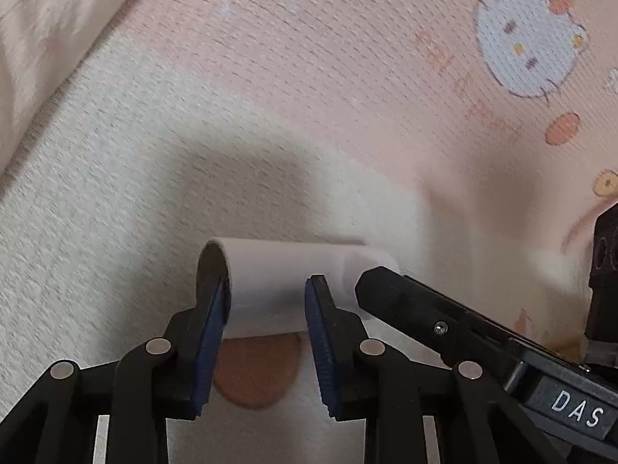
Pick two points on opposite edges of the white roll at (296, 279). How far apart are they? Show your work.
Actual size: about 4.2 cm
Opposite edges: (294, 332), (299, 243)
Apparent size = sqrt((299 - 294)^2 + (332 - 243)^2) = 89 px
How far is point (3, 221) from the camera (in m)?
0.11
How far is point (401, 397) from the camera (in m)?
0.06
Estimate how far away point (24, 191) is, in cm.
11.9
